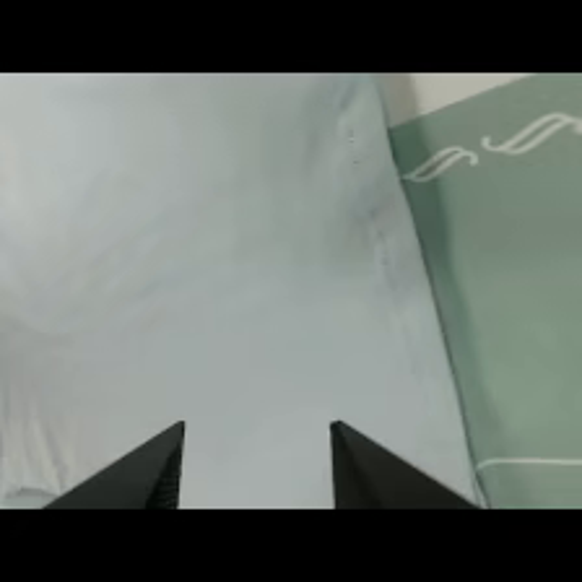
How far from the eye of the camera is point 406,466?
156mm

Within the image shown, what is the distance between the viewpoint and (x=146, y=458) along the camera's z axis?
15.9cm

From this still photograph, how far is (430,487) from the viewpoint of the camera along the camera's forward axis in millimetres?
142

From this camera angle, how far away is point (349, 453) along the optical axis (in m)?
0.170

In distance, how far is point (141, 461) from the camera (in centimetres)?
15.7

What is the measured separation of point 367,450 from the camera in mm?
166

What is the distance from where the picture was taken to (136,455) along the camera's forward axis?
0.162 meters
